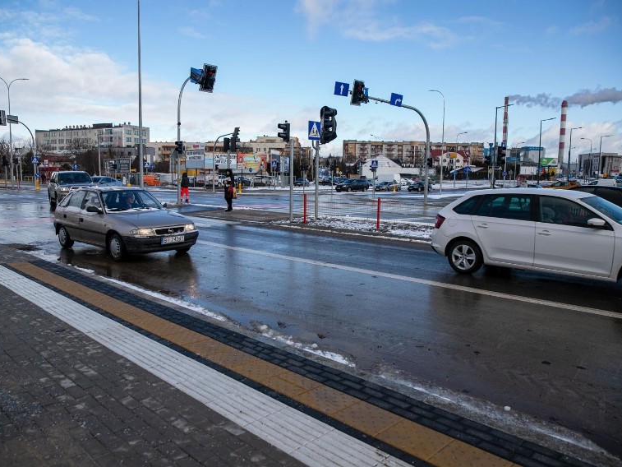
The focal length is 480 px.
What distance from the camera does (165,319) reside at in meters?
5.72

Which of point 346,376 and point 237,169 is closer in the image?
point 346,376

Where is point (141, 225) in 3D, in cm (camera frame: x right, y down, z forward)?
(-339, -16, 955)

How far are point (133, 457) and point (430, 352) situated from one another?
3.07 meters

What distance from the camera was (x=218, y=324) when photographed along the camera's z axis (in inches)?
222

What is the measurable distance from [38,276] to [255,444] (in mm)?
6345

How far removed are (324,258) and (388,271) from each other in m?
1.78

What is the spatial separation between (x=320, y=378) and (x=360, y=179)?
55285 millimetres

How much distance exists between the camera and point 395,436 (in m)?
3.25

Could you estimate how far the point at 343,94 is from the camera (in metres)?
25.4

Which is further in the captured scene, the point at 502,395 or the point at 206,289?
the point at 206,289

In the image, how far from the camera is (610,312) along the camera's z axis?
6.42m

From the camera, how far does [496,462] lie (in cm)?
300

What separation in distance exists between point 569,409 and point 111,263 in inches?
334

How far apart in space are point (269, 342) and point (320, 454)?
6.95ft

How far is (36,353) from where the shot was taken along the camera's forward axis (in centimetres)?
453

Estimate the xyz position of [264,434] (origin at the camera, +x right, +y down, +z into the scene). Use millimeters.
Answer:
(-312, 1359, 3242)

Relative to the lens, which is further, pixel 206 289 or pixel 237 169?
pixel 237 169

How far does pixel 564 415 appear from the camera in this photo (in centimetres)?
368

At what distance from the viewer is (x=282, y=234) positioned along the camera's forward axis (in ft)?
47.6

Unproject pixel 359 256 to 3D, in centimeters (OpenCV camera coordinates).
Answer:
(106, 51, 1058)

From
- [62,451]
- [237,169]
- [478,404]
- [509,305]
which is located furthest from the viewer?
[237,169]

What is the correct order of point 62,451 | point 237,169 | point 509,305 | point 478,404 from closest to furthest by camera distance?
point 62,451 → point 478,404 → point 509,305 → point 237,169
